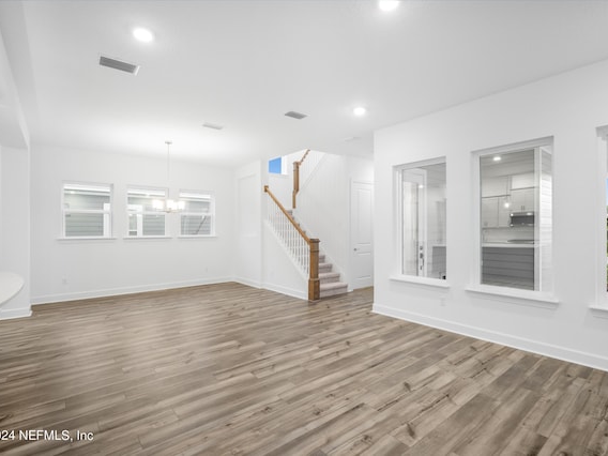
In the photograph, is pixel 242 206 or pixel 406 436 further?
pixel 242 206

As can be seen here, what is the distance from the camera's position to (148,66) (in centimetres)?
326

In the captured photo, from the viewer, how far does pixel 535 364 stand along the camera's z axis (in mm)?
3023

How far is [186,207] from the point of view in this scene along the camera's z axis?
26.3ft

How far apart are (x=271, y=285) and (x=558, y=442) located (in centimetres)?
570

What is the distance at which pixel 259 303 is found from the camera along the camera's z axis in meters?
5.85

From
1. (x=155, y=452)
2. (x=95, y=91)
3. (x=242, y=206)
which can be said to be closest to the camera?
(x=155, y=452)

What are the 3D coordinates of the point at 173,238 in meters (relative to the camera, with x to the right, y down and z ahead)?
(-3.03, 0.24, 7.62)

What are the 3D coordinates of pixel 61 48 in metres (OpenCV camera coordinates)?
(-2.16, -1.61, 2.96)

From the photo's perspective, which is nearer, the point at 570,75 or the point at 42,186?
the point at 570,75

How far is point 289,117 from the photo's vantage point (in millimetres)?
4628

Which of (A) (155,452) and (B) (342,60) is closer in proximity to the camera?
(A) (155,452)

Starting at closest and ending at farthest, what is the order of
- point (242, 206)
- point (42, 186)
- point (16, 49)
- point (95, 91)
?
point (16, 49) → point (95, 91) → point (42, 186) → point (242, 206)

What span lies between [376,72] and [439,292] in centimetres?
287

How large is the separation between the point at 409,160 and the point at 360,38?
2.28 m

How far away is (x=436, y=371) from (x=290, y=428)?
154 centimetres

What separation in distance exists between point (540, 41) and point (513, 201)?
1729 millimetres

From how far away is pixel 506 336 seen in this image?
3.51 m

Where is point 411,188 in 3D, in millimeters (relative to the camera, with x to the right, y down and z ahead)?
(1665, -603, 4822)

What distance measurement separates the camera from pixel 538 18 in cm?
237

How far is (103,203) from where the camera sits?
6.99 metres

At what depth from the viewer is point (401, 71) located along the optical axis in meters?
3.22

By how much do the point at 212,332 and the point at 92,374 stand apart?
4.58 feet
